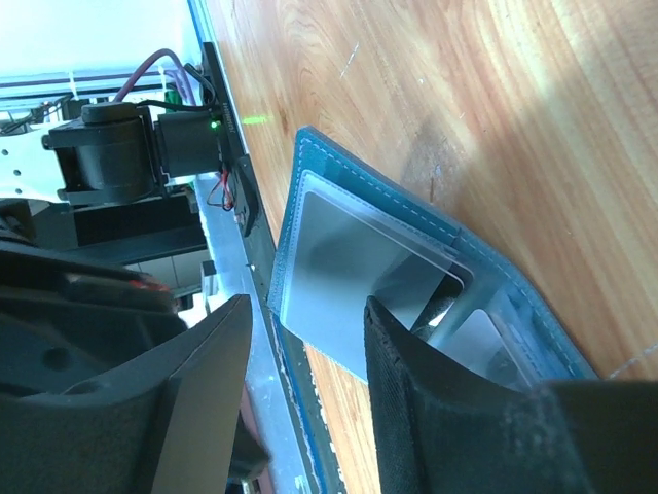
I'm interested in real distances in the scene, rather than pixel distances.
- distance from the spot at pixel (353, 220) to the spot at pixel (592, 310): 6.5 centimetres
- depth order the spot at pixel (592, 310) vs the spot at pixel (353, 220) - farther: the spot at pixel (353, 220)
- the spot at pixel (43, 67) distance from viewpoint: 66.5 centimetres
